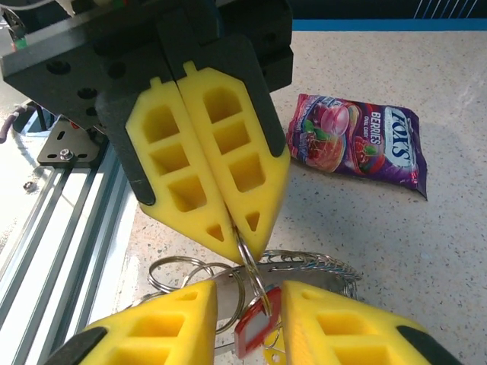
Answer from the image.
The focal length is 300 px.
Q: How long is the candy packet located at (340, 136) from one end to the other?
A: 6.2 in
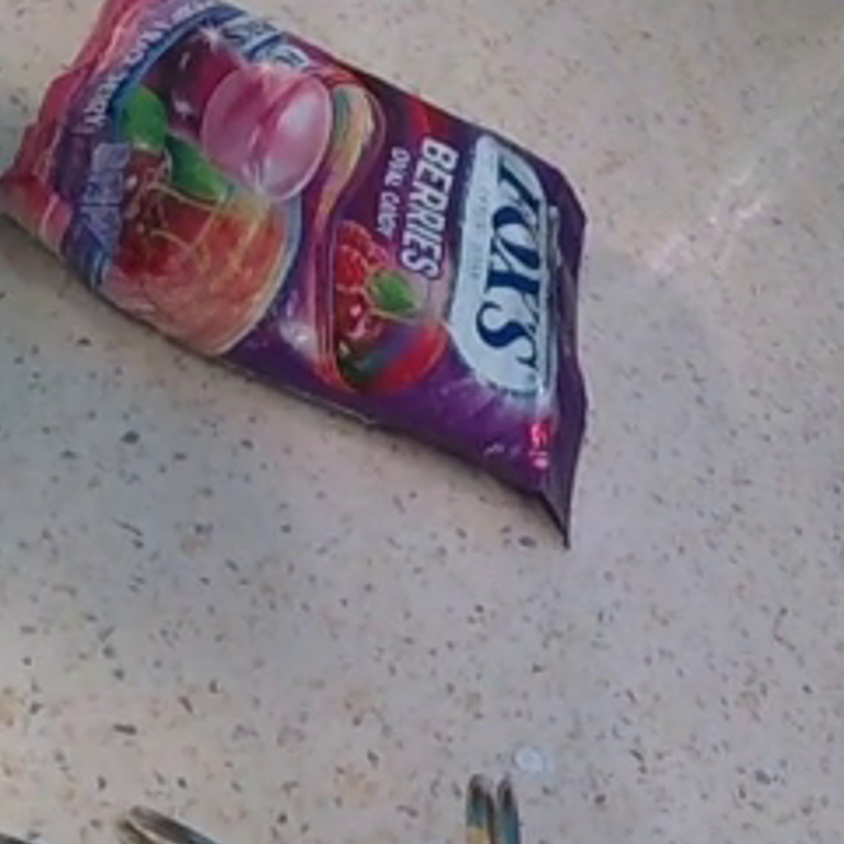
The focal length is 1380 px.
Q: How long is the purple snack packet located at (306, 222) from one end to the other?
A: 6.0 in
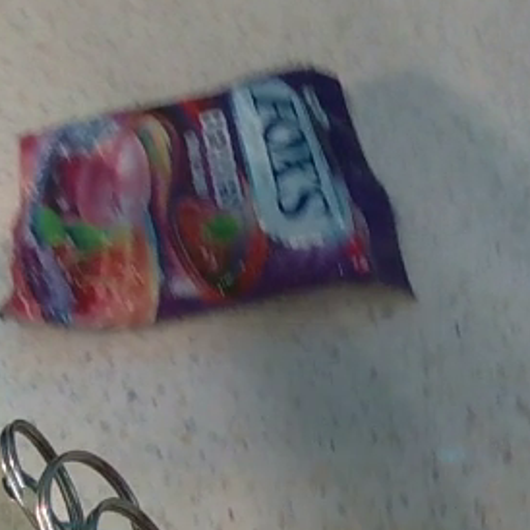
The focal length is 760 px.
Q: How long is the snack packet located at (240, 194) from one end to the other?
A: 6.2 in
